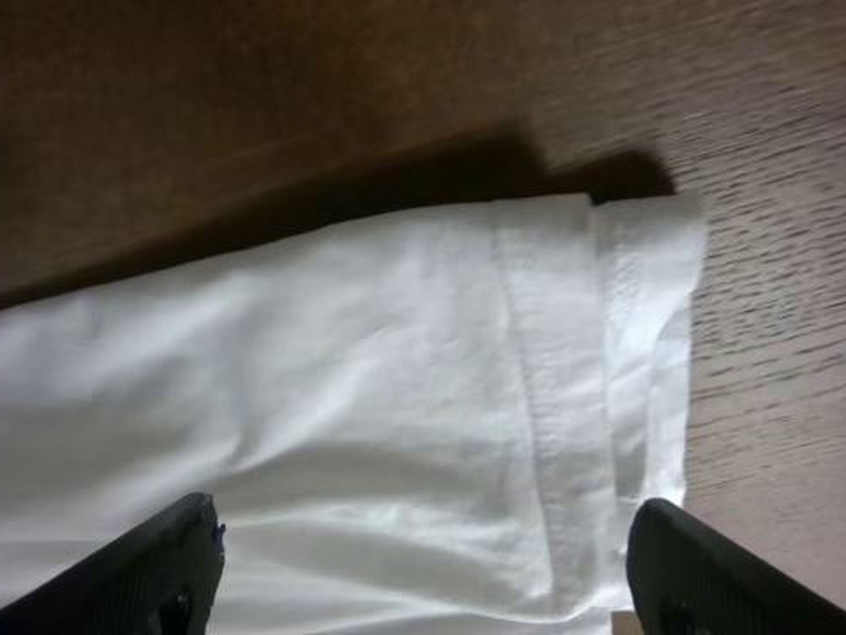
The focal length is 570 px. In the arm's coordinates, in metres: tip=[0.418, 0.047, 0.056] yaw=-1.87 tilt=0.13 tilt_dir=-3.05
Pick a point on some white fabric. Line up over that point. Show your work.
White fabric: at (400, 376)
Spot straight below the gripper: (415, 336)
Offset right in the image ≈ -0.003 m
Offset up in the image ≈ -0.013 m
Image right, in the arm's axes = (cos(yaw), sin(yaw)) = (cos(-1.87), sin(-1.87)) = (-0.295, -0.956)
Image up, in the arm's axes = (-sin(yaw), cos(yaw)) = (0.956, -0.295)
Move = offset right · image right + offset up · image up = -0.003 · (-0.295, -0.956) + (-0.013) · (0.956, -0.295) = (-0.012, 0.007) m
Goal = tip + move = (0.418, 0.047) + (-0.012, 0.007) = (0.406, 0.054) m
Distance to move = √((-0.012)² + 0.007²) = 0.014 m
Lined up to begin with (within 0.02 m)? 0.014 < 0.02, so yes
